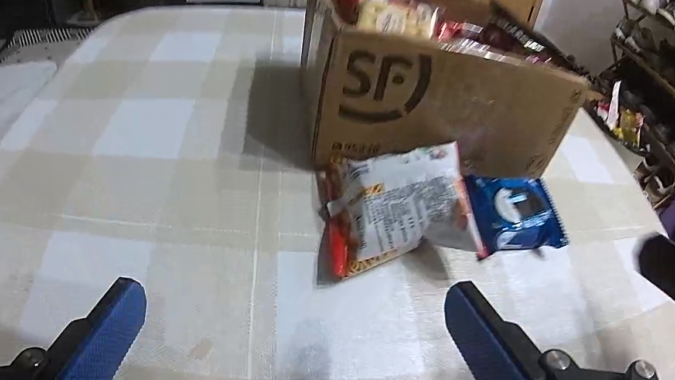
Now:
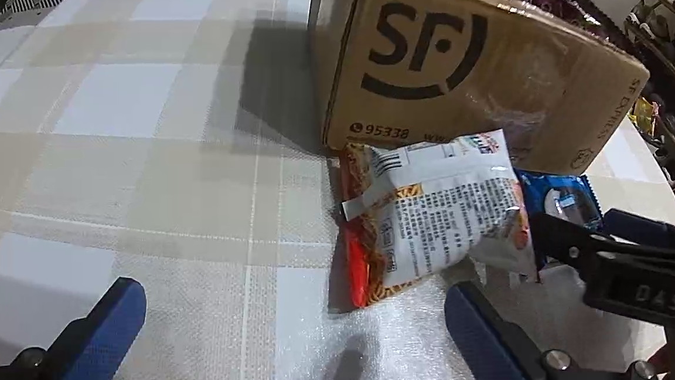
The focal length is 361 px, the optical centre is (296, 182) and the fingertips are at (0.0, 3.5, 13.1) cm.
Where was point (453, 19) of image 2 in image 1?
[404, 59]
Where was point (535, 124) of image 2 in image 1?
[484, 136]
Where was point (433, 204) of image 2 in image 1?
[393, 198]
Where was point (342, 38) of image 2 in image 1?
[322, 78]
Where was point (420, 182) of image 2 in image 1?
[383, 182]
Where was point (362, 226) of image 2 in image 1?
[342, 219]
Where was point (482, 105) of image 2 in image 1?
[437, 123]
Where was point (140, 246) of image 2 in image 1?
[168, 238]
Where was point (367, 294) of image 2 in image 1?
[346, 267]
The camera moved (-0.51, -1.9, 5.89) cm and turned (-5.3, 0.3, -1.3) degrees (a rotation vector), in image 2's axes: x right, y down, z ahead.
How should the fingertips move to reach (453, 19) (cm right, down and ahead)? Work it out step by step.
Same point in image 1: (404, 59)
Lens distortion: too large to triangulate
Depth ~ 15.1 cm
Right of the camera ~ 7.7 cm
Down from the camera ~ -8.0 cm
Offset = (right, down, depth) - fingertips = (7.7, -8.0, 15.1) - (0.0, 3.5, 13.1) = (7.7, -11.5, 2.0) cm
Would the fingertips close on that exact spot? no
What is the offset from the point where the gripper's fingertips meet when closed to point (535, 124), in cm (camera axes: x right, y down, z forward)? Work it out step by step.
Same point in image 1: (484, 136)
Lens distortion: too large to triangulate
Depth ~ 19.8 cm
Right of the camera ~ 15.8 cm
Down from the camera ~ -3.8 cm
Offset = (right, down, depth) - fingertips = (15.8, -3.8, 19.8) - (0.0, 3.5, 13.1) = (15.8, -7.3, 6.7) cm
Would the fingertips close on that exact spot? no
